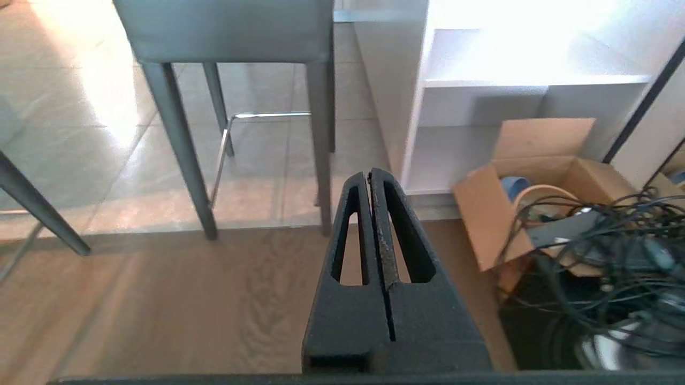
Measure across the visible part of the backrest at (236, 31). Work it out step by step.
Physical span ≈ 39.1 cm
Edges: (126, 31), (331, 31)
Span in pixels = 331 - 126 = 205 px
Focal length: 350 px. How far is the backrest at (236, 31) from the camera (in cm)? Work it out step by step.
Distance = focal length × physical span / span in pixels = 350 × 39.1 / 205 = 66.8 cm
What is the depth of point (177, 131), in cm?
80.6
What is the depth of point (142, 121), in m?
1.53
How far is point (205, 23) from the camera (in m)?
0.65
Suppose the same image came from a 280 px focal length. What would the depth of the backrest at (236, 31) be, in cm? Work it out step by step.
Distance = focal length × physical span / span in pixels = 280 × 39.1 / 205 = 53.4 cm
